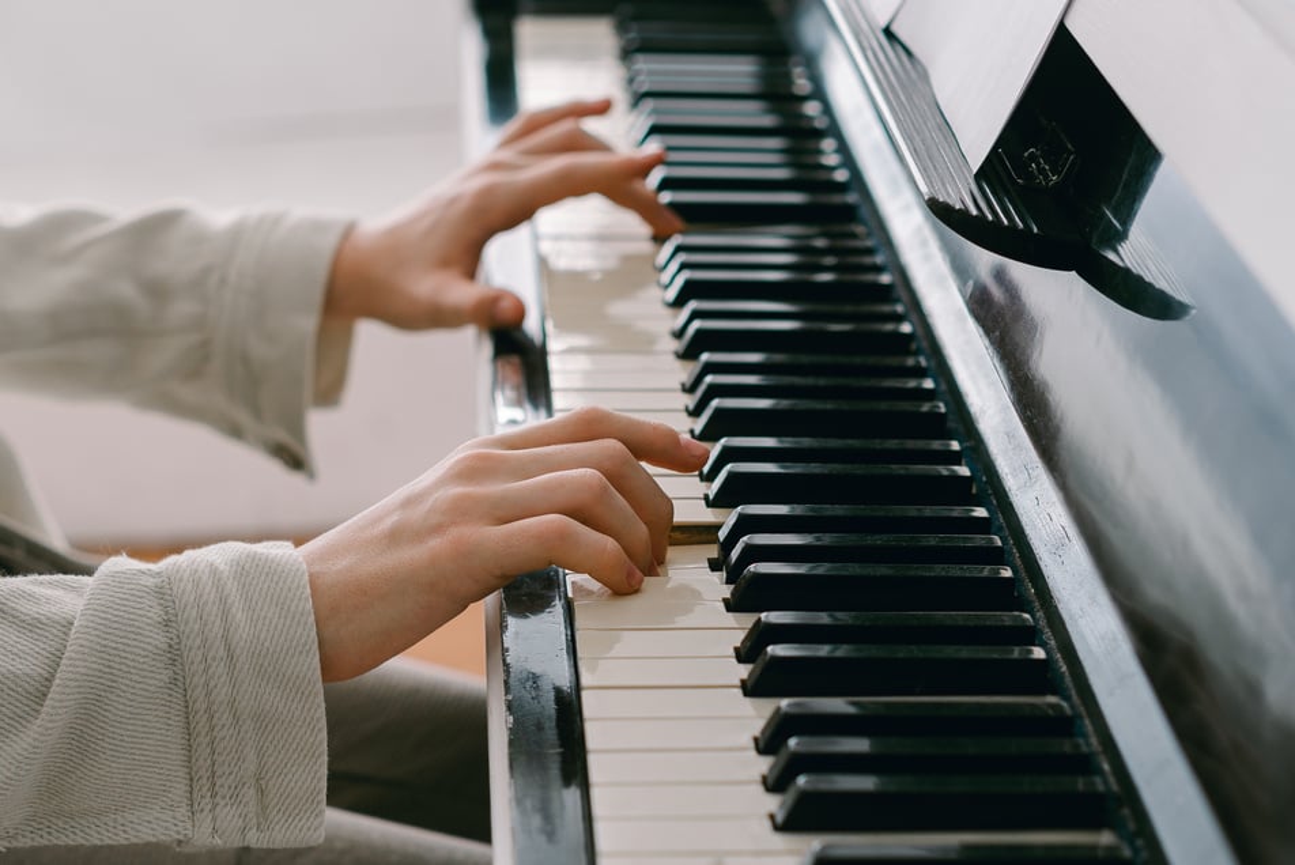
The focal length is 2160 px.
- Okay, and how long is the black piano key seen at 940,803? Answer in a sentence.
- The maximum extent of the black piano key seen at 940,803 is roughly 8.7 cm.
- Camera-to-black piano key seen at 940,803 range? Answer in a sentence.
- Looking through the camera, the black piano key seen at 940,803 is about 57.9 cm away.
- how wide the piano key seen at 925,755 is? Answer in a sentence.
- The width across the piano key seen at 925,755 works out to 1.0 cm.
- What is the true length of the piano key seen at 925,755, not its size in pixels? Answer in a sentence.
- At full length, the piano key seen at 925,755 measures close to 8.8 cm.
